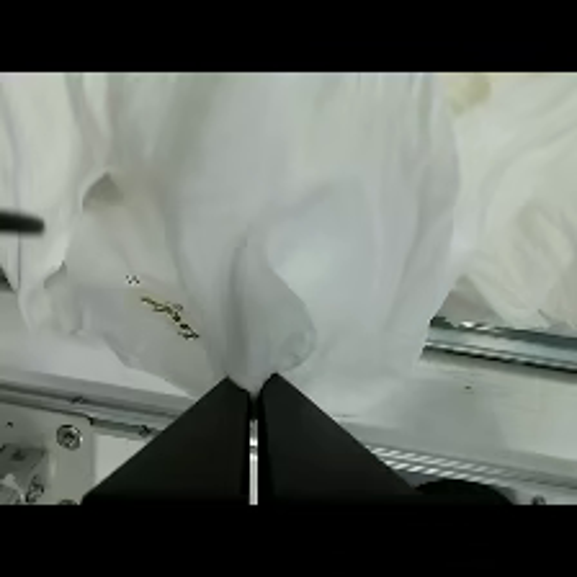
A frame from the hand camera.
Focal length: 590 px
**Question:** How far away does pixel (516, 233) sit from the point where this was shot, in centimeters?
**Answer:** 30.1 centimetres

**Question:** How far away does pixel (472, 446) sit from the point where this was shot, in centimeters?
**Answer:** 41.9 centimetres

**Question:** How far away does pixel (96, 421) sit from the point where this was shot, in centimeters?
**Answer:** 45.8 centimetres

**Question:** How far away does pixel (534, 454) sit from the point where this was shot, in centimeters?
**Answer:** 41.4 centimetres

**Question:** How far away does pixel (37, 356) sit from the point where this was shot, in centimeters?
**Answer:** 44.6 centimetres

